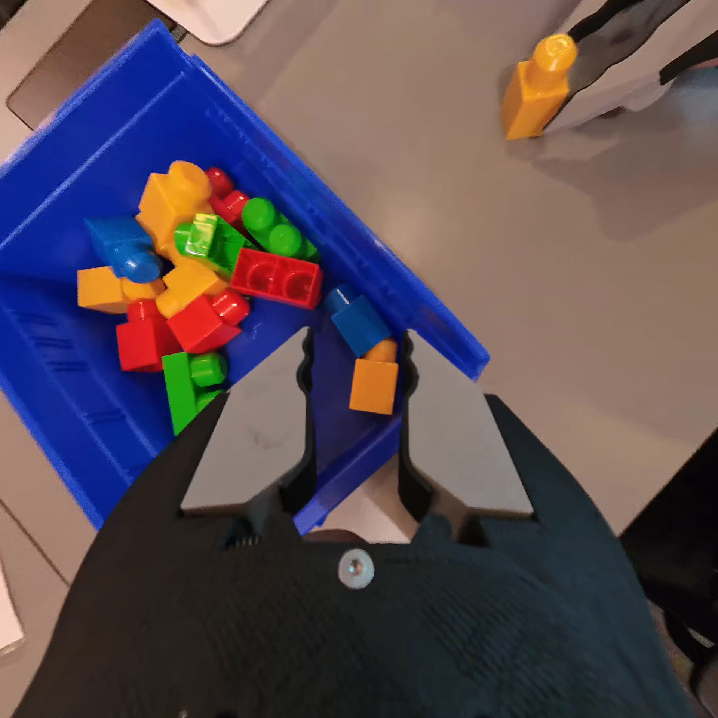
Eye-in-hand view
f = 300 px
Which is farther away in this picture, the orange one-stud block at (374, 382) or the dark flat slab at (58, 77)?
The dark flat slab.
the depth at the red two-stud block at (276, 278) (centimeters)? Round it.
Roughly 23 centimeters.
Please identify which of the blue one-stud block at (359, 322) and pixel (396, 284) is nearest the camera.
Pixel (396, 284).
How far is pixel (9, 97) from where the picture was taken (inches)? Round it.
Roughly 12 inches.
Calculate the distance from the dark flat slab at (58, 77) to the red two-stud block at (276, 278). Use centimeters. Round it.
Roughly 35 centimeters.
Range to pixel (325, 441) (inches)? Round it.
Roughly 10 inches.
